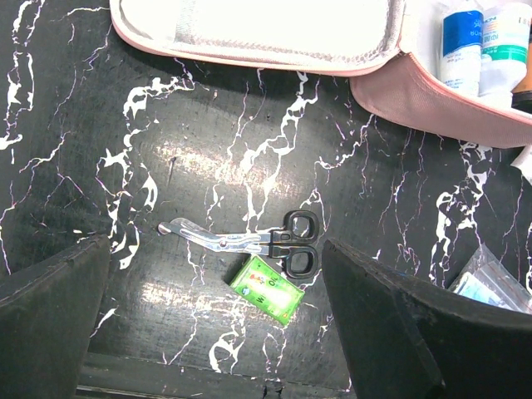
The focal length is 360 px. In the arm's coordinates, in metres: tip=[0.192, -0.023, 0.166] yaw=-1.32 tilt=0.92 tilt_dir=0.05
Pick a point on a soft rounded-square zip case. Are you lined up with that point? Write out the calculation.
Soft rounded-square zip case: pixel (447, 108)
Spot straight below the gripper: (169, 228)
Gap right in the image ≈ 0.218 m
Gap up in the image ≈ 0.099 m
Image right, in the arm's axes = (cos(yaw), sin(yaw)) = (cos(-1.32), sin(-1.32)) = (0.248, -0.969)
Image up, in the arm's axes = (-sin(yaw), cos(yaw)) = (0.969, 0.248)
Move = gap right · image right + gap up · image up = 0.218 · (0.248, -0.969) + 0.099 · (0.969, 0.248) = (0.150, -0.187) m
Target = tip + move = (0.192, -0.023) + (0.150, -0.187) = (0.342, -0.210) m
Length of the move = √(0.150² + (-0.187)²) = 0.240 m
Lined up (within 0.02 m)? 0.240 ≥ 0.02, so no
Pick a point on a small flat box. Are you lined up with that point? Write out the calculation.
Small flat box: pixel (267, 288)
Spot straight below the gripper: (169, 228)
Gap right in the image ≈ 0.079 m
Gap up in the image ≈ -0.050 m
Image right, in the arm's axes = (cos(yaw), sin(yaw)) = (cos(-1.32), sin(-1.32)) = (0.248, -0.969)
Image up, in the arm's axes = (-sin(yaw), cos(yaw)) = (0.969, 0.248)
Move = gap right · image right + gap up · image up = 0.079 · (0.248, -0.969) + (-0.050) · (0.969, 0.248) = (-0.029, -0.089) m
Target = tip + move = (0.192, -0.023) + (-0.029, -0.089) = (0.163, -0.112) m
Length of the move = √((-0.029)² + (-0.089)²) = 0.094 m
Lined up (within 0.02 m)? 0.094 ≥ 0.02, so no
